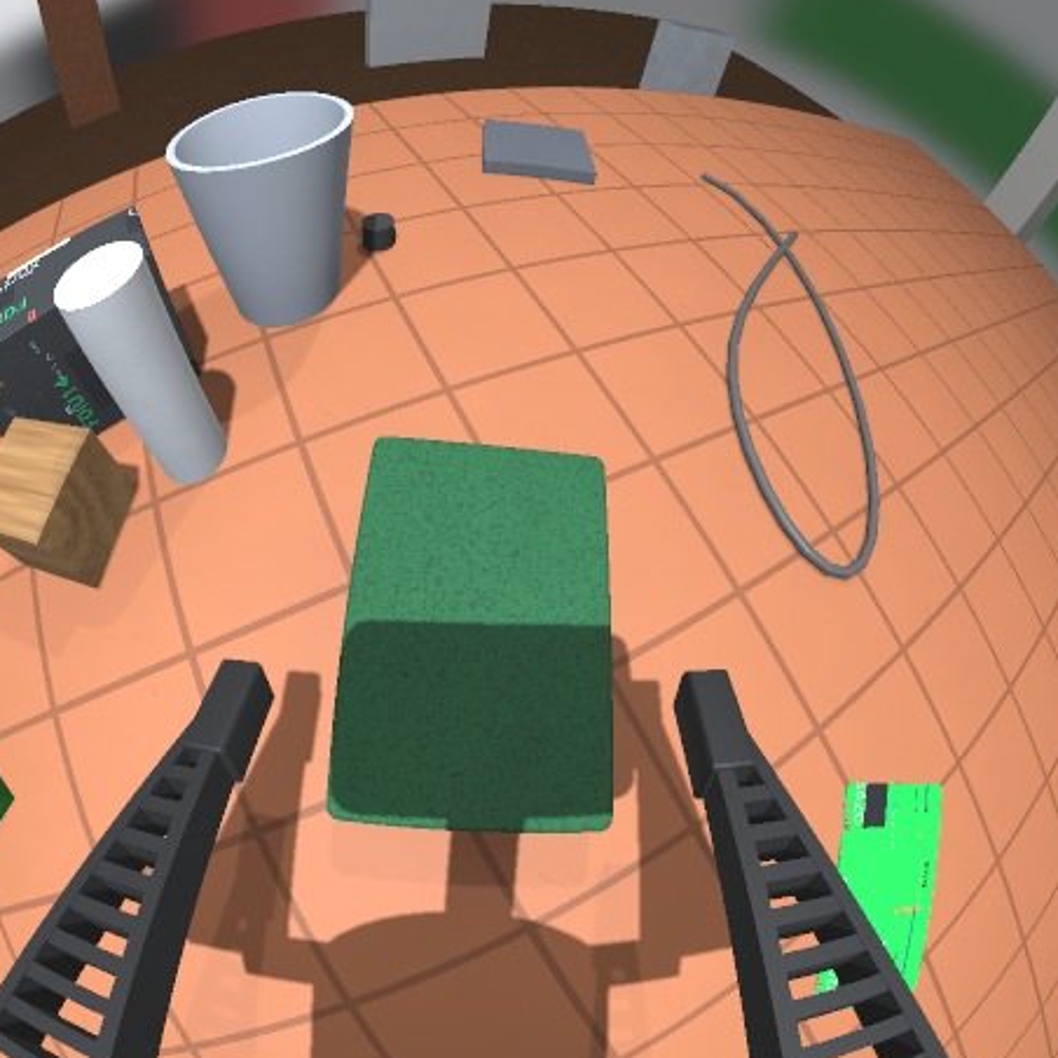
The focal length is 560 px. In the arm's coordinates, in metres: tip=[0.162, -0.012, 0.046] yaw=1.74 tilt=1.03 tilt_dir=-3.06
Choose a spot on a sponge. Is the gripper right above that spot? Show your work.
Sponge: pixel (476, 644)
Going straight down, the gripper lands at: (460, 708)
Error right in the picture ~ 0.004 m
Error up in the picture ~ 0.017 m
Picture right, in the arm's axes = (cos(yaw), sin(yaw)) = (cos(1.74), sin(1.74)) = (-0.168, 0.986)
Picture up, in the arm's axes = (-sin(yaw), cos(yaw)) = (-0.986, -0.168)
Move = error right * picture right + error up * picture up = 0.004 * (-0.168, 0.986) + 0.017 * (-0.986, -0.168) = (-0.017, 0.001) m
Goal = tip + move = (0.162, -0.012) + (-0.017, 0.001) = (0.145, -0.011) m
Distance to move = sqrt((-0.017)**2 + 0.001**2) = 0.017 m
Lined up (within 0.02 m)? 0.017 < 0.02, so yes
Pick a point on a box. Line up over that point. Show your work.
Box: pixel (36, 345)
Going straight down, the gripper lands at: (460, 708)
Error right in the picture ~ -0.147 m
Error up in the picture ~ 0.090 m
Picture right, in the arm's axes = (cos(yaw), sin(yaw)) = (cos(1.74), sin(1.74)) = (-0.168, 0.986)
Picture up, in the arm's axes = (-sin(yaw), cos(yaw)) = (-0.986, -0.168)
Move = error right * picture right + error up * picture up = -0.147 * (-0.168, 0.986) + 0.090 * (-0.986, -0.168) = (-0.064, -0.160) m
Goal = tip + move = (0.162, -0.012) + (-0.064, -0.160) = (0.098, -0.172) m
Distance to move = sqrt((-0.064)**2 + (-0.160)**2) = 0.172 m
Lined up already (within 0.02 m)? 0.172 >= 0.02, so no
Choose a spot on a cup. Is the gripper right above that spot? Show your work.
Cup: pixel (270, 202)
Going straight down, the gripper lands at: (460, 708)
Error right in the picture ~ -0.072 m
Error up in the picture ~ 0.140 m
Picture right, in the arm's axes = (cos(yaw), sin(yaw)) = (cos(1.74), sin(1.74)) = (-0.168, 0.986)
Picture up, in the arm's axes = (-sin(yaw), cos(yaw)) = (-0.986, -0.168)
Move = error right * picture right + error up * picture up = -0.072 * (-0.168, 0.986) + 0.140 * (-0.986, -0.168) = (-0.126, -0.095) m
Goal = tip + move = (0.162, -0.012) + (-0.126, -0.095) = (0.036, -0.107) m
Distance to move = sqrt((-0.126)**2 + (-0.095)**2) = 0.158 m
Lined up (within 0.02 m)? 0.158 >= 0.02, so no
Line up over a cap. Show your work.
Cap: pixel (378, 232)
Going straight down, the gripper lands at: (460, 708)
Error right in the picture ~ -0.048 m
Error up in the picture ~ 0.199 m
Picture right, in the arm's axes = (cos(yaw), sin(yaw)) = (cos(1.74), sin(1.74)) = (-0.168, 0.986)
Picture up, in the arm's axes = (-sin(yaw), cos(yaw)) = (-0.986, -0.168)
Move = error right * picture right + error up * picture up = -0.048 * (-0.168, 0.986) + 0.199 * (-0.986, -0.168) = (-0.188, -0.081) m
Goal = tip + move = (0.162, -0.012) + (-0.188, -0.081) = (-0.026, -0.093) m
Distance to move = sqrt((-0.188)**2 + (-0.081)**2) = 0.205 m
Lined up already (within 0.02 m)? 0.205 >= 0.02, so no
